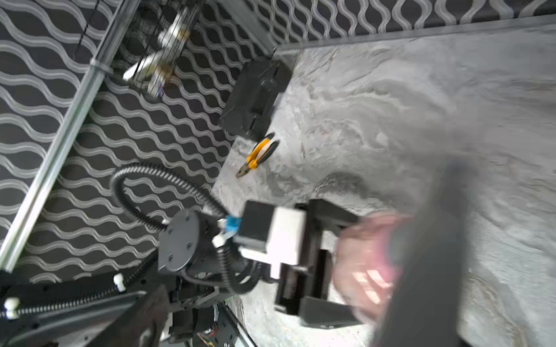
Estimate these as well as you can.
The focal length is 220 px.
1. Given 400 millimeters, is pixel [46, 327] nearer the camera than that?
yes
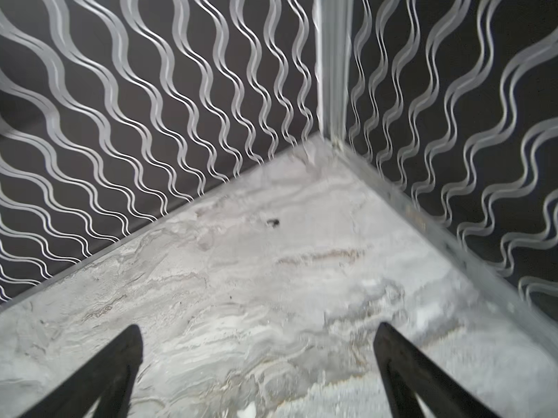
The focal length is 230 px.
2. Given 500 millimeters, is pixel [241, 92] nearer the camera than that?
yes
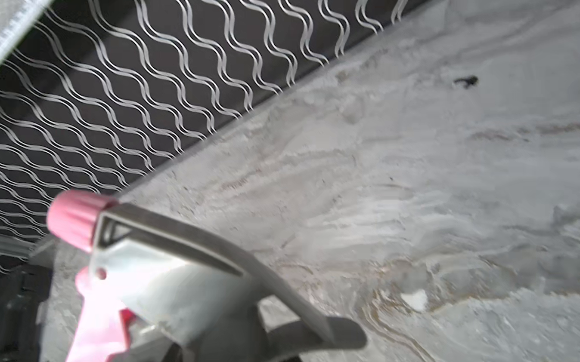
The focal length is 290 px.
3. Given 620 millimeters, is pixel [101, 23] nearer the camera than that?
yes
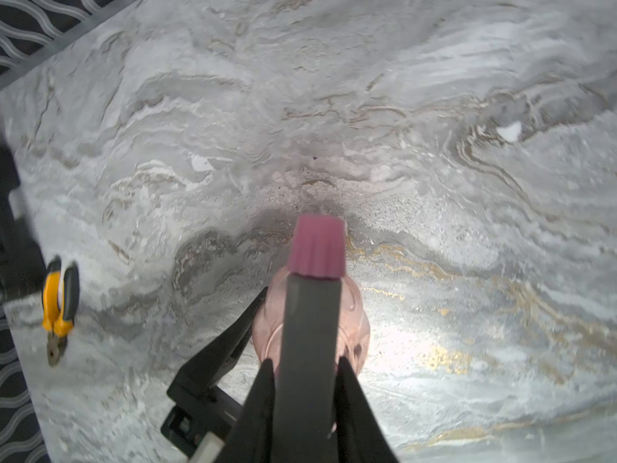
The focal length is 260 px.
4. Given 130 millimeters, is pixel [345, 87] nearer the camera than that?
no
